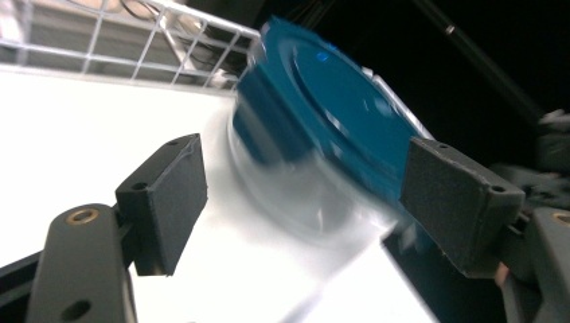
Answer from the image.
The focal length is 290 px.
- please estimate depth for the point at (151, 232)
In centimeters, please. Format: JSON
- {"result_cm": 7.7}
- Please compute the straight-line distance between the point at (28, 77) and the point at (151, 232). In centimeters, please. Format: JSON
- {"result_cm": 40.5}
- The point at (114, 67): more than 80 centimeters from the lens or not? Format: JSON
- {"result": false}
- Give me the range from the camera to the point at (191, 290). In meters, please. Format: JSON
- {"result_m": 0.309}
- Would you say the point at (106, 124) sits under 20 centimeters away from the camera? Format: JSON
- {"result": false}
